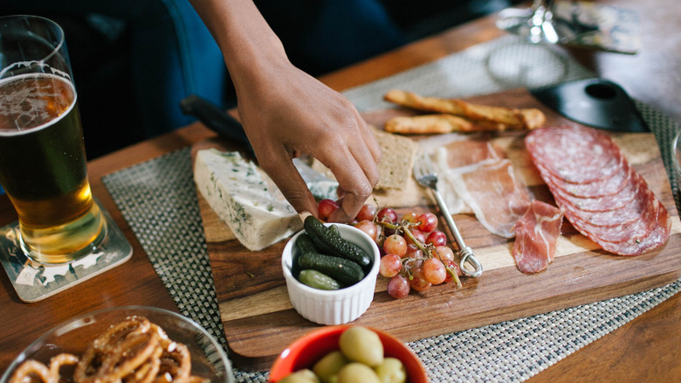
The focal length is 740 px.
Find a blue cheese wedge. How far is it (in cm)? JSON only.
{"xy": [244, 198], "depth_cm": 62.4}
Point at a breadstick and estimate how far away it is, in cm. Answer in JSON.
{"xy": [470, 110], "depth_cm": 74.7}
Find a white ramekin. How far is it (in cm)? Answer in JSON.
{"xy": [333, 299], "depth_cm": 53.3}
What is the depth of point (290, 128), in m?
0.578
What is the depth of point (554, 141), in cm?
72.2
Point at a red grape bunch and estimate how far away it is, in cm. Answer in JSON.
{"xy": [406, 247], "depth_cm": 59.4}
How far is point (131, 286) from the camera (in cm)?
59.6
